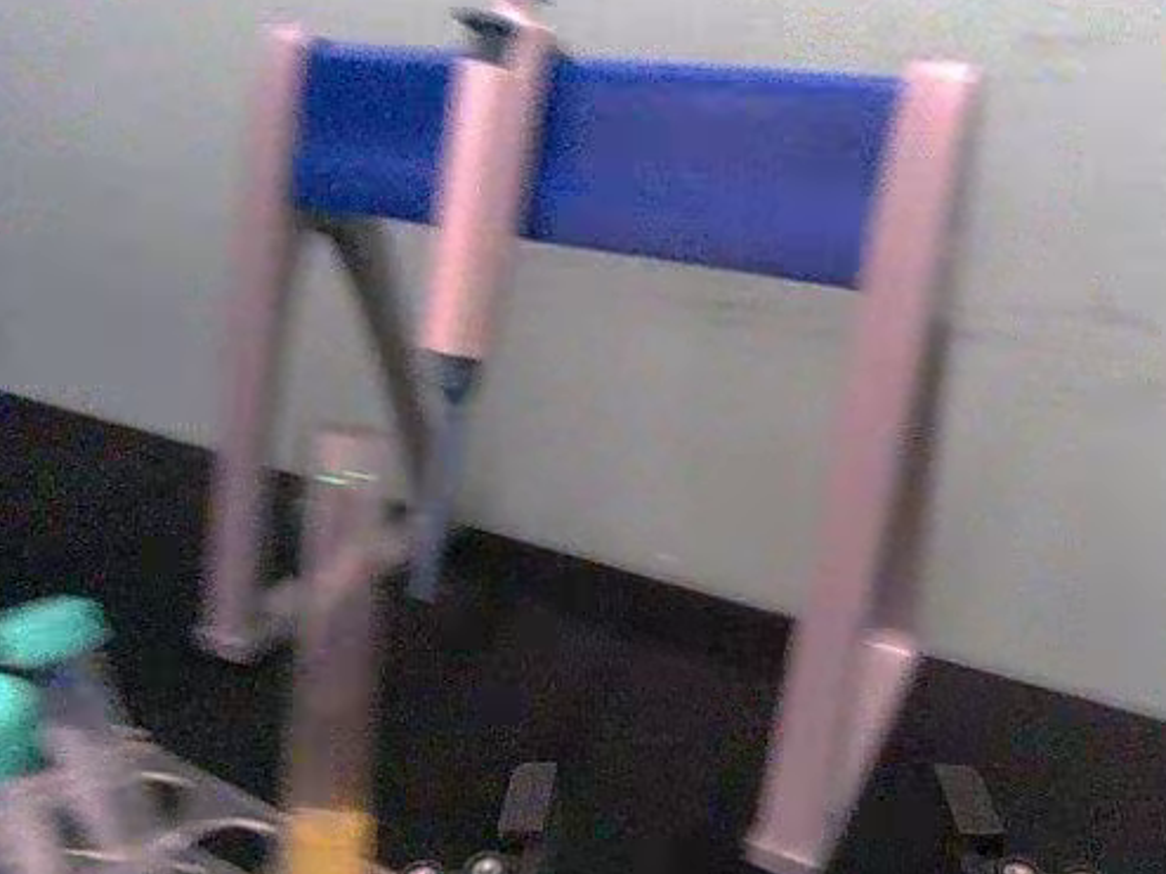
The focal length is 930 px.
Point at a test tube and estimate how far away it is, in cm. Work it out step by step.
Location: (326, 804)
Edge pixels: (288, 743), (371, 746)
Size in pixels = √((371 - 288)² + (746 - 743)²) = 83 px
Real size ≈ 1.9 cm
Distance from the camera = focal length · real size / size in pixels = 930 · 1.9 / 83 = 21.3 cm
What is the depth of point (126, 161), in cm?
60.1
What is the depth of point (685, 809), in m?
0.366
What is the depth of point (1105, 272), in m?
0.388
